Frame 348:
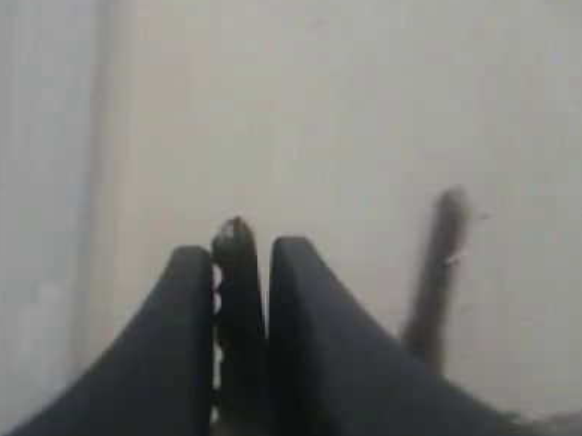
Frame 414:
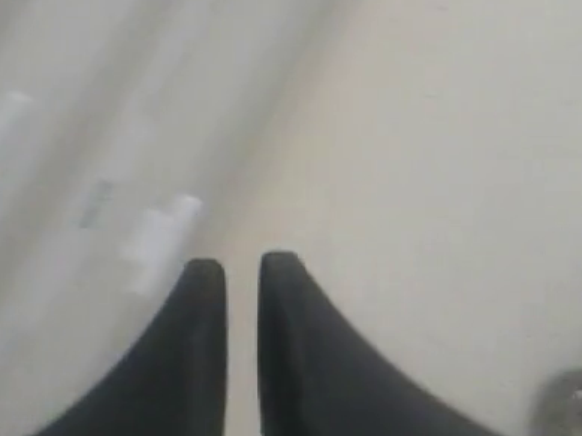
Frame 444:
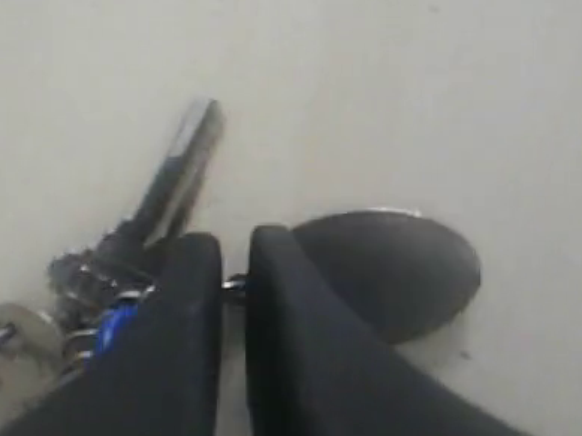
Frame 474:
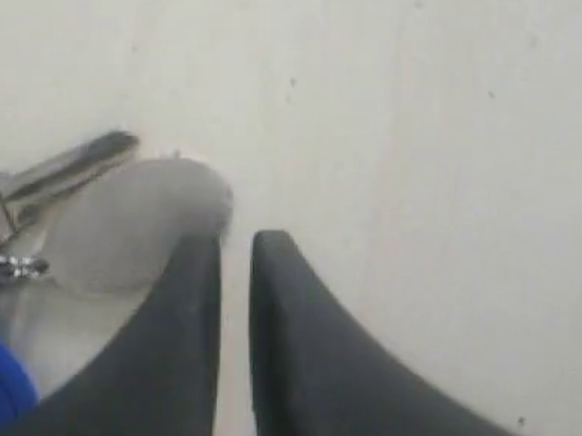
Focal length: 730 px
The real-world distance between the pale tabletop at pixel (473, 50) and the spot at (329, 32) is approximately 29 mm.
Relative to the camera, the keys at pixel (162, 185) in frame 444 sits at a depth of 132 mm.
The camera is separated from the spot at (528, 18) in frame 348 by 227 mm.
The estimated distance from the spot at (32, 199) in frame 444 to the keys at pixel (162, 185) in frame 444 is 25 mm.
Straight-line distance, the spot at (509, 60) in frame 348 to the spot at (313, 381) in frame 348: 172 mm.
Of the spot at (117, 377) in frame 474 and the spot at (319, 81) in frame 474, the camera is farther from the spot at (319, 81) in frame 474.
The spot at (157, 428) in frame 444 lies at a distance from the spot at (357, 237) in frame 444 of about 65 mm.
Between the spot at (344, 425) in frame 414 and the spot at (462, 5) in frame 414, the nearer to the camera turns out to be the spot at (344, 425) in frame 414.
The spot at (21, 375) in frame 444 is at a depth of 128 mm.
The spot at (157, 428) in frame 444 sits 70 mm from the camera.
